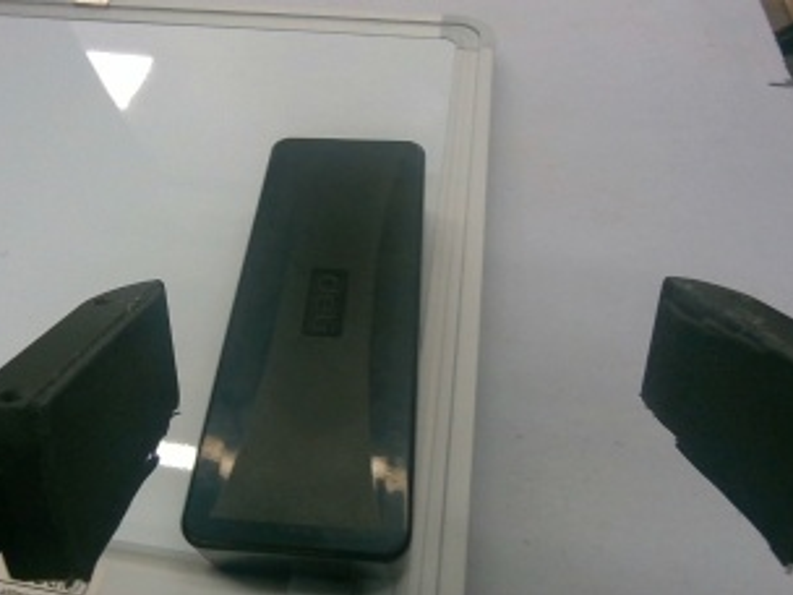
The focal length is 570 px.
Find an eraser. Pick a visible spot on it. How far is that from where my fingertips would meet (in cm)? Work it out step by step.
Where the fingertips would meet: pixel (414, 345), depth ≈ 11.2 cm
Eraser: pixel (314, 353), depth ≈ 14.7 cm
Ahead = object depth - fingertip depth = 14.7 - 11.2 = 3.5 cm
Right of the fingertips ≈ -2.3 cm
Down from the fingertips ≈ 0.4 cm
Straight-line distance = sqrt(ahead^2 + right^2 + down^2) = sqrt(3.5^2 + (-2.3)^2 + 0.4^2) = 4.2 cm
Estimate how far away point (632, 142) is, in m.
0.241
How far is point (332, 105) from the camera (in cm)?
24.8
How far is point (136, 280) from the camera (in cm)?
20.3
